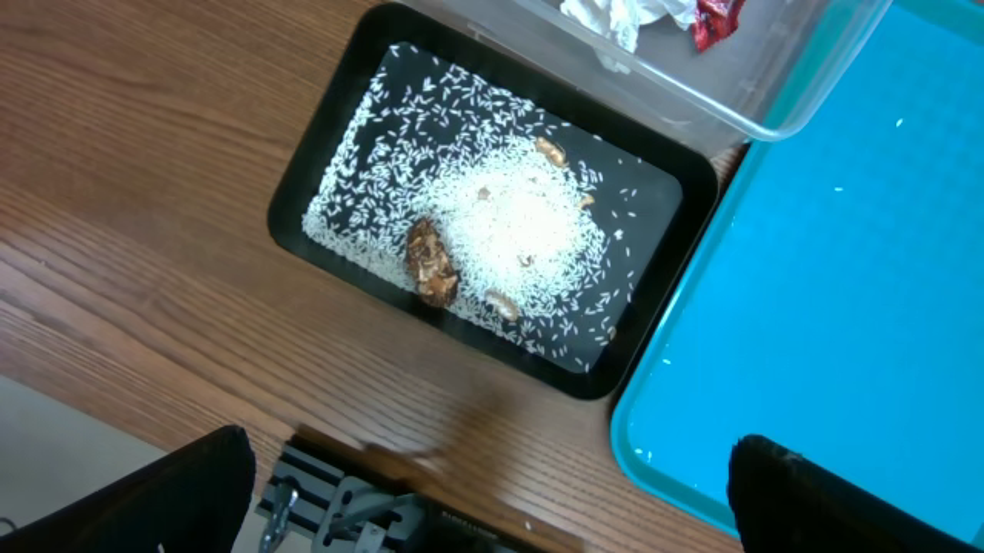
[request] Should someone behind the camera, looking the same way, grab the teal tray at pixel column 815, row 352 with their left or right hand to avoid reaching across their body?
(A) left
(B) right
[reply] B
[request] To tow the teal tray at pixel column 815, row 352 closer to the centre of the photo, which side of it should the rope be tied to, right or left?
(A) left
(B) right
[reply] A
